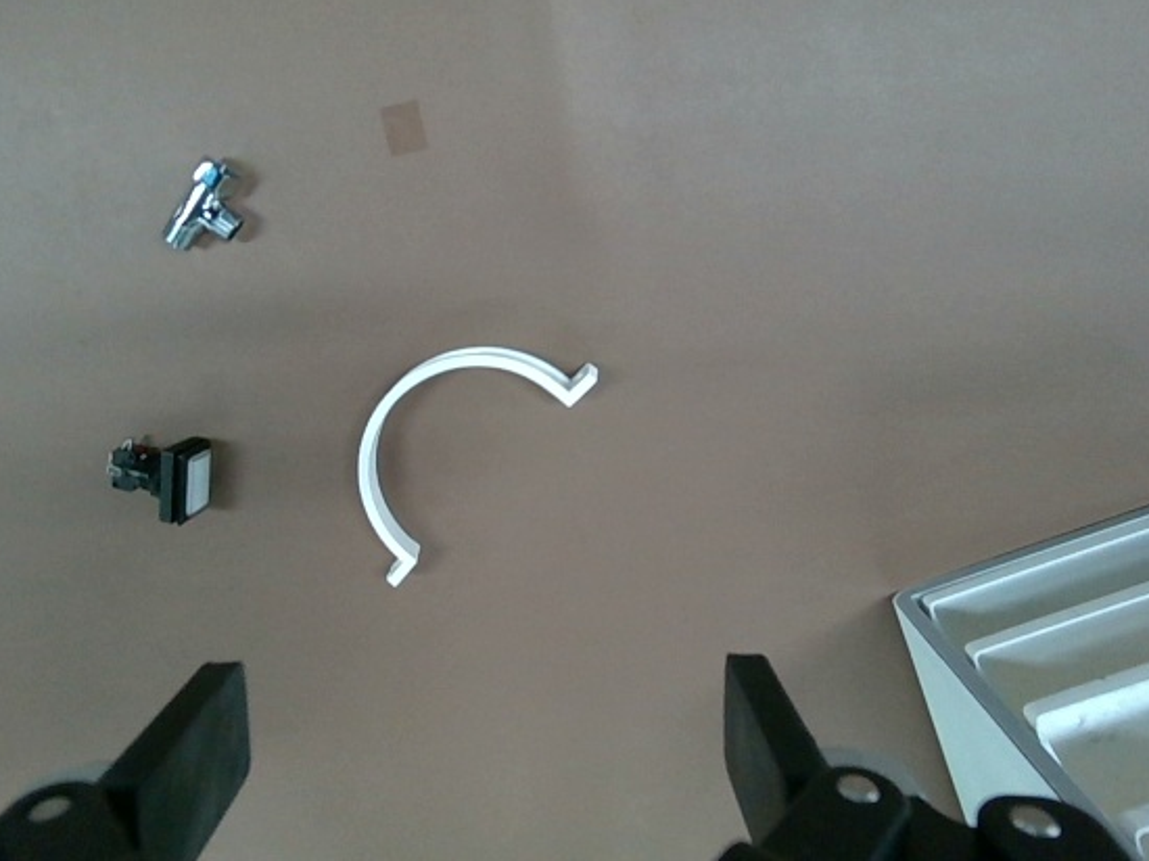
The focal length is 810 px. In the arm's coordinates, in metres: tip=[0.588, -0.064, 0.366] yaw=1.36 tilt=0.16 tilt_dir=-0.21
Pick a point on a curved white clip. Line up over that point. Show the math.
Curved white clip: at (485, 358)
Going straight down, the gripper lands at: (523, 326)
Offset right in the image ≈ -0.025 m
Offset up in the image ≈ -0.018 m
Image right, in the arm's axes = (cos(yaw), sin(yaw)) = (cos(1.36), sin(1.36)) = (0.209, 0.978)
Image up, in the arm's axes = (-sin(yaw), cos(yaw)) = (-0.978, 0.209)
Move = offset right × image right + offset up × image up = -0.025 × (0.209, 0.978) + (-0.018) × (-0.978, 0.209) = (0.012, -0.028) m
Target = tip + move = (0.588, -0.064) + (0.012, -0.028) = (0.600, -0.092) m
Length of the move = √(0.012² + (-0.028)²) = 0.030 m
Already lined up (within 0.02 m)? 0.030 ≥ 0.02, so no
